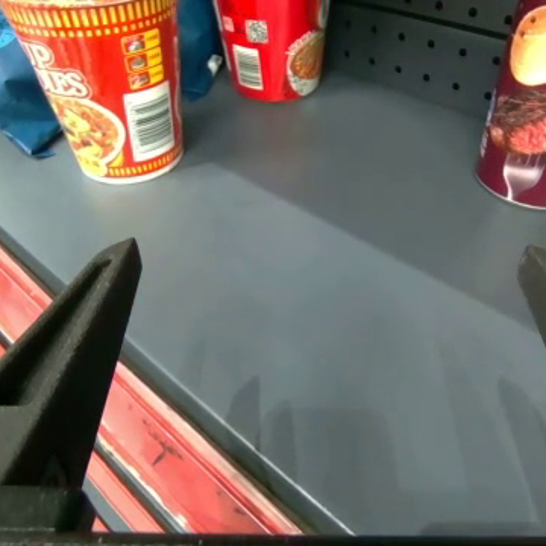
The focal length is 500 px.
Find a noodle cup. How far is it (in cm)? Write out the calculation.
Position in the image: (272, 31)
Edge pixels: (226, 50), (323, 50)
Span in the image = 323 − 226 = 97 px
Actual span ≈ 6.8 cm
Depth = focal length × actual span / span in the image = 500 × 6.8 / 97 = 35.1 cm
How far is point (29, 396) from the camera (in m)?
0.081
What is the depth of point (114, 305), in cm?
10.6
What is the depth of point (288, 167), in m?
0.302
